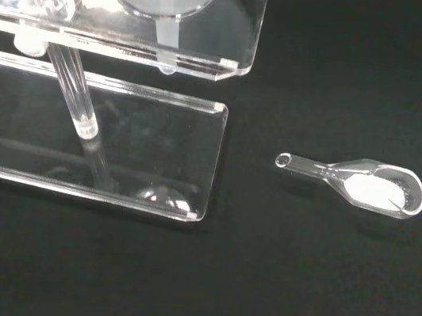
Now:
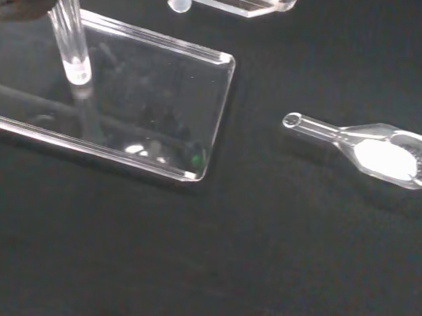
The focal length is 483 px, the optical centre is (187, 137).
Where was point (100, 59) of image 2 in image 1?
[106, 115]
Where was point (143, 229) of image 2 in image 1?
[150, 268]
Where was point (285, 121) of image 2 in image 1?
[277, 161]
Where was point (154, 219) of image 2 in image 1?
[160, 258]
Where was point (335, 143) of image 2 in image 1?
[325, 179]
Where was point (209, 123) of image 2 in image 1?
[208, 167]
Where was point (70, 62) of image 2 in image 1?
[79, 119]
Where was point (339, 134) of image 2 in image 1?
[328, 170]
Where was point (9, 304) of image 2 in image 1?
out of view
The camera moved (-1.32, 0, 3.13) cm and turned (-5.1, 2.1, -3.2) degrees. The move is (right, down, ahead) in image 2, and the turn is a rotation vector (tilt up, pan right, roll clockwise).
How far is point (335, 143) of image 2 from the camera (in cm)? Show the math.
In image 1: (325, 179)
Lens distortion: small
Corrected for the turn = (325, 179) rotated by (5.1, -2.1, 3.2) degrees = (304, 143)
Parallax in x = 304 - 335 = -31 px
Pixels from centre = 304 - 187 = 117 px
Depth = (focal length * move right - pixels from centre * move ahead) / parallax = (483 * (-1.32) - 117 * 3.13) / (-31) = (-637.56 - 366.21) / (-31) = -1003.77 / (-31) = 32.4 cm
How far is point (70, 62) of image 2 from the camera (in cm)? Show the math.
In image 1: (79, 119)
Lens distortion: small
Corrected for the turn = (79, 119) rotated by (5.1, -2.1, 3.2) degrees = (62, 69)
Parallax in x = 62 - 70 = -8 px, too small to triangulate
Estimated depth ≈ 29.9 cm
